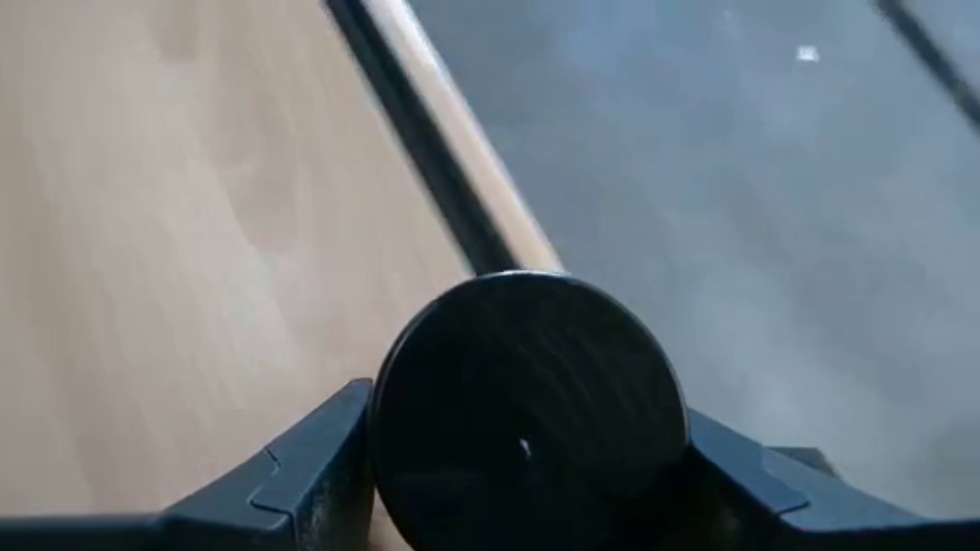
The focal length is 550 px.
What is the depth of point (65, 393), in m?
0.19
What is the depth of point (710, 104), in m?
1.25
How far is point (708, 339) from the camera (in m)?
1.12
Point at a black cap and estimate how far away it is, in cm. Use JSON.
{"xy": [528, 427], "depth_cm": 7.9}
